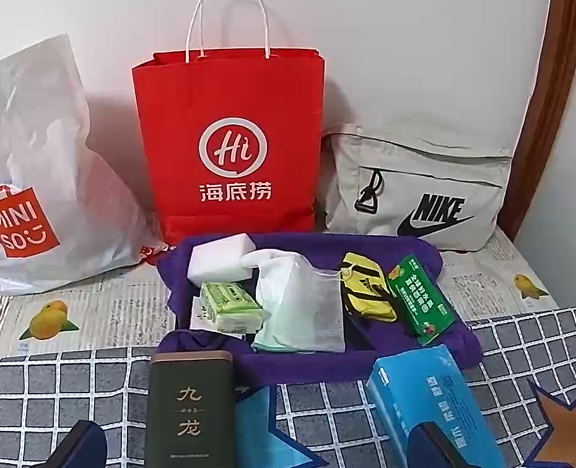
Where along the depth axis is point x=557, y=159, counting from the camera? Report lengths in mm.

649mm.

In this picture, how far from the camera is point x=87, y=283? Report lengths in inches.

18.8in.

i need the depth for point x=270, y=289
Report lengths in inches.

16.9in.

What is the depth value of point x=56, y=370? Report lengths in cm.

34.4cm.

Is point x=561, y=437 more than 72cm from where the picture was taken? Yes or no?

No.

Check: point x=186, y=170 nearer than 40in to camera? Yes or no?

Yes.

